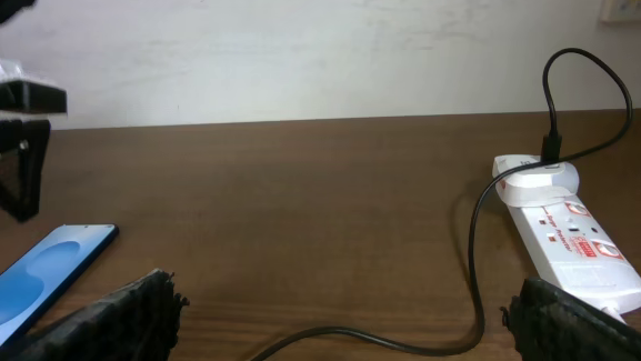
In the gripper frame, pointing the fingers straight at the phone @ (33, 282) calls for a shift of 286 mm left and 165 mm down.
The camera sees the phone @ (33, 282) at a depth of 324 mm.
